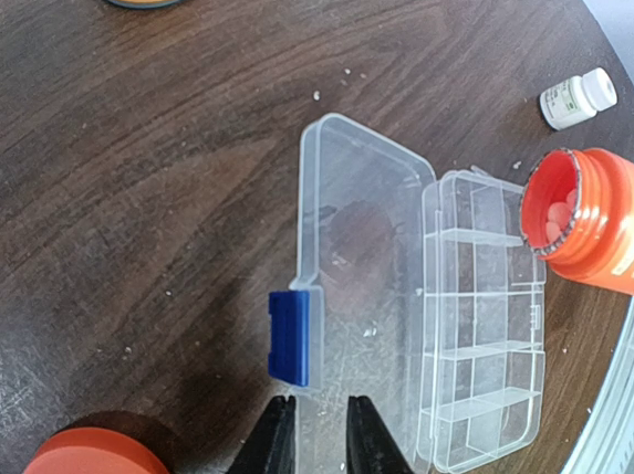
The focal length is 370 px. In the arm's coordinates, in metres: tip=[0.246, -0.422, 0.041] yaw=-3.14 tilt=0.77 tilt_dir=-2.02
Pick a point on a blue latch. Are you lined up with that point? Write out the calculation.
Blue latch: at (289, 336)
Where the gripper would land if it went straight down: (287, 391)
Error right in the image ≈ -0.010 m
Error up in the image ≈ 0.022 m
Image right, in the arm's axes = (cos(yaw), sin(yaw)) = (cos(-3.14), sin(-3.14)) = (-1.000, -0.002)
Image up, in the arm's axes = (-sin(yaw), cos(yaw)) = (0.002, -1.000)
Move = error right * image right + error up * image up = -0.010 * (-1.000, -0.002) + 0.022 * (0.002, -1.000) = (0.010, -0.022) m
Goal = tip + move = (0.246, -0.422) + (0.010, -0.022) = (0.256, -0.444) m
Length of the move = sqrt(0.010^2 + (-0.022)^2) = 0.024 m
Lined up (within 0.02 m)? 0.024 >= 0.02, so no
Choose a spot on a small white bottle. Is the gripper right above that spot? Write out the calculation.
Small white bottle: at (579, 98)
Where the gripper would land if it went straight down: (287, 391)
Error right in the image ≈ 0.173 m
Error up in the image ≈ 0.150 m
Image right, in the arm's axes = (cos(yaw), sin(yaw)) = (cos(-3.14), sin(-3.14)) = (-1.000, -0.002)
Image up, in the arm's axes = (-sin(yaw), cos(yaw)) = (0.002, -1.000)
Move = error right * image right + error up * image up = 0.173 * (-1.000, -0.002) + 0.150 * (0.002, -1.000) = (-0.173, -0.150) m
Goal = tip + move = (0.246, -0.422) + (-0.173, -0.150) = (0.073, -0.572) m
Length of the move = sqrt((-0.173)^2 + (-0.150)^2) = 0.229 m
Lined up (within 0.02 m)? 0.229 >= 0.02, so no
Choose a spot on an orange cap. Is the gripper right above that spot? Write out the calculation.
Orange cap: at (99, 450)
Where the gripper would land if it went straight down: (287, 391)
Error right in the image ≈ -0.061 m
Error up in the image ≈ -0.016 m
Image right, in the arm's axes = (cos(yaw), sin(yaw)) = (cos(-3.14), sin(-3.14)) = (-1.000, -0.002)
Image up, in the arm's axes = (-sin(yaw), cos(yaw)) = (0.002, -1.000)
Move = error right * image right + error up * image up = -0.061 * (-1.000, -0.002) + (-0.016) * (0.002, -1.000) = (0.061, 0.016) m
Goal = tip + move = (0.246, -0.422) + (0.061, 0.016) = (0.307, -0.406) m
Length of the move = sqrt(0.061^2 + 0.016^2) = 0.063 m
Lined up (within 0.02 m)? 0.063 >= 0.02, so no
